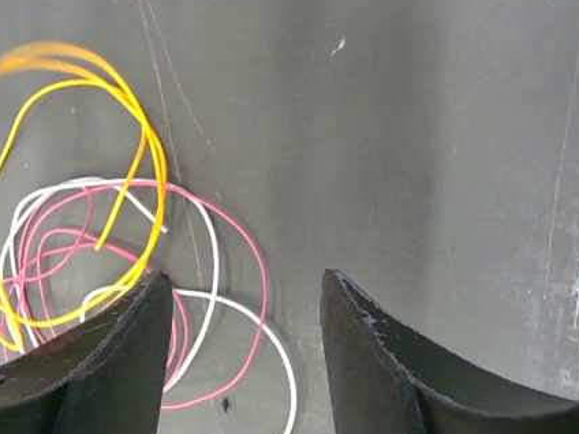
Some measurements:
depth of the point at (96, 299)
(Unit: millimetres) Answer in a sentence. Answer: I'd say 232 mm.
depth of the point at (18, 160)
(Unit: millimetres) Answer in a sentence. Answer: I'd say 238 mm.
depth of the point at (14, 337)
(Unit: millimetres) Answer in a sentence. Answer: I'd say 251 mm.
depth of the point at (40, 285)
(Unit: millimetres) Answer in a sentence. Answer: I'd say 242 mm.
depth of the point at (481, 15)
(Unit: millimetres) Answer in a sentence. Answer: I'd say 170 mm.
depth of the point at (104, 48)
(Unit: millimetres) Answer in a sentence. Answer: I'd say 216 mm.
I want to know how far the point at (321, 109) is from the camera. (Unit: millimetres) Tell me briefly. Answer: 190 mm.
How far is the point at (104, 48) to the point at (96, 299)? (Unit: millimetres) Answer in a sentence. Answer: They're about 108 mm apart.
